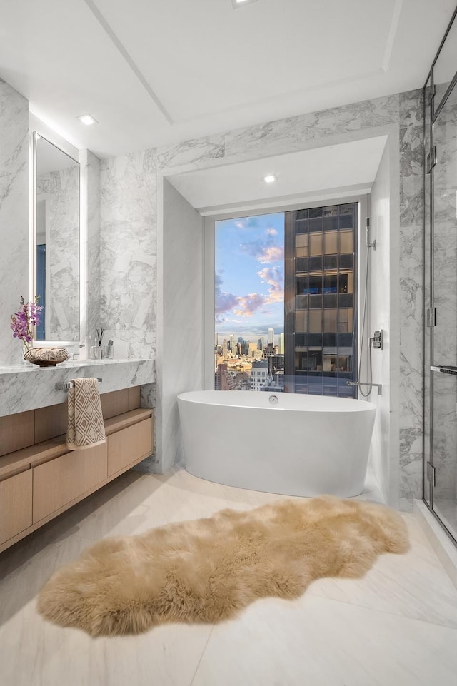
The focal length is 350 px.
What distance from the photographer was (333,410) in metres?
2.98

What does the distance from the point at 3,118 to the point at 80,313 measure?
1.34m

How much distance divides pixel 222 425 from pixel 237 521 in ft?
2.31

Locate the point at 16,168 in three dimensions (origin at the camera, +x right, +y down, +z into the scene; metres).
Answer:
(-1.33, -1.09, 2.22)

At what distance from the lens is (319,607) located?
4.46ft

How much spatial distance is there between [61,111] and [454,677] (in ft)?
11.2

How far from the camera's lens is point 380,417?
2.47 m

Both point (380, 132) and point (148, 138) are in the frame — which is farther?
point (148, 138)

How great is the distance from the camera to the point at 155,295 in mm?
2777

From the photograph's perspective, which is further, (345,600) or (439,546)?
(439,546)

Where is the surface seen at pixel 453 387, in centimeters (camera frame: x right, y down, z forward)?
(106, 21, 166)

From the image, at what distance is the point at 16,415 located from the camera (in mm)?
1662

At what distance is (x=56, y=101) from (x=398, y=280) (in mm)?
2460

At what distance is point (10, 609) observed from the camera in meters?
1.33

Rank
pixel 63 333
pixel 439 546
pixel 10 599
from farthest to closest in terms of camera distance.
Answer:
pixel 63 333 → pixel 439 546 → pixel 10 599

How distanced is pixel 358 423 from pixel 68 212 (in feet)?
8.57

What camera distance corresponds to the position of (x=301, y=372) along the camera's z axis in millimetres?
3262

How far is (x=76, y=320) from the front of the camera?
2814 millimetres

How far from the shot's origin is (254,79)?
2111mm

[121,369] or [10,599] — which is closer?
[10,599]

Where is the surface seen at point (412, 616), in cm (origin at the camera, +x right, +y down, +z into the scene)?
(69, 102, 132)

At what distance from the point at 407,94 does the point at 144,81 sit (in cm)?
161

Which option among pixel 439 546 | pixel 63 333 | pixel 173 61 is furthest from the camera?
pixel 63 333
